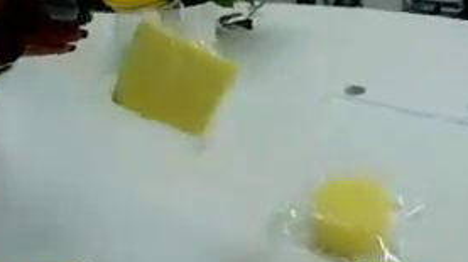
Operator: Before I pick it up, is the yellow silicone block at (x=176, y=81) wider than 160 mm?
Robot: No
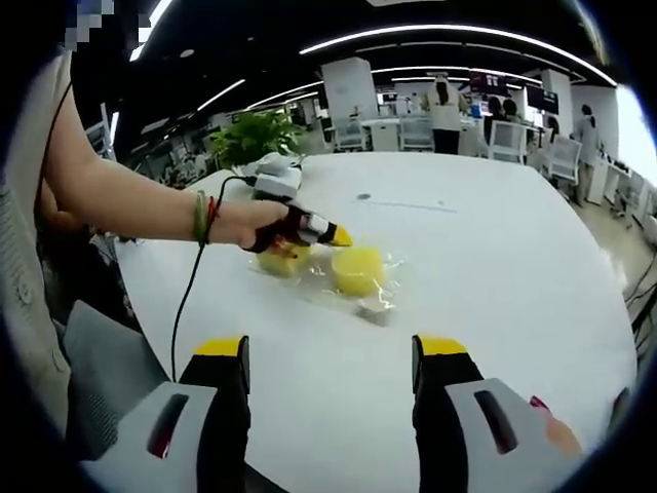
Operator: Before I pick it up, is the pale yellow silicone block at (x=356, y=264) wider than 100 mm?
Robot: No
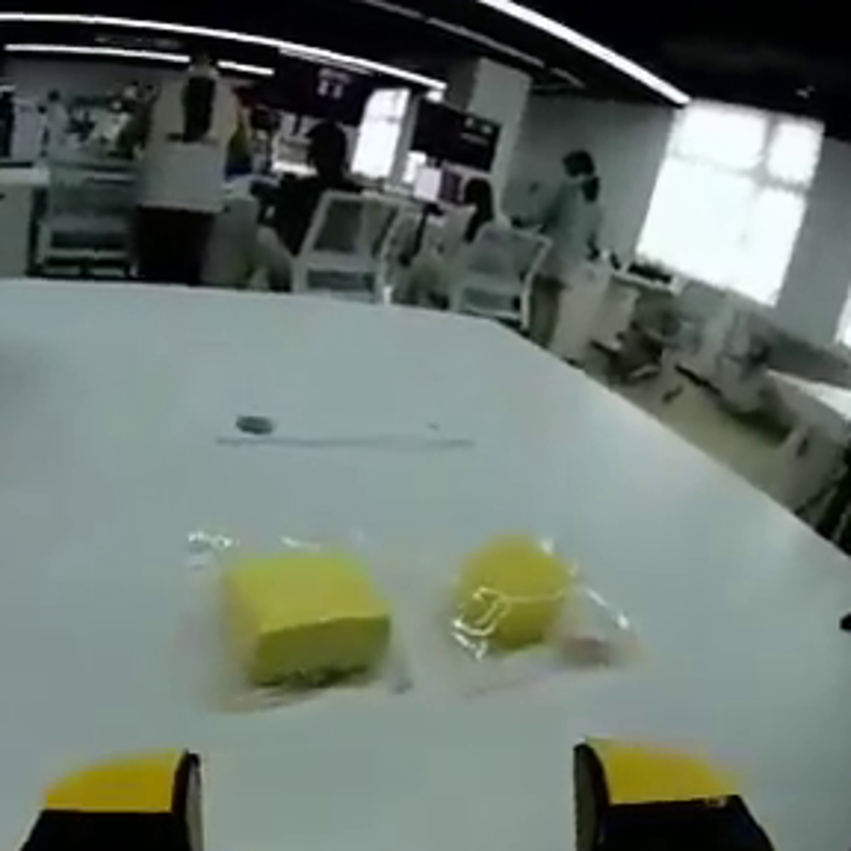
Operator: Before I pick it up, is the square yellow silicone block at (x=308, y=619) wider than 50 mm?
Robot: Yes
